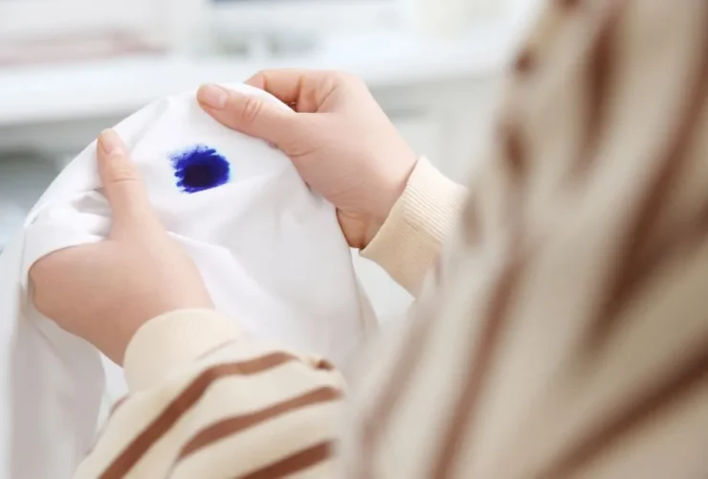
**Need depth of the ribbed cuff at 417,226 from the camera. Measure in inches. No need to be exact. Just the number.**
30

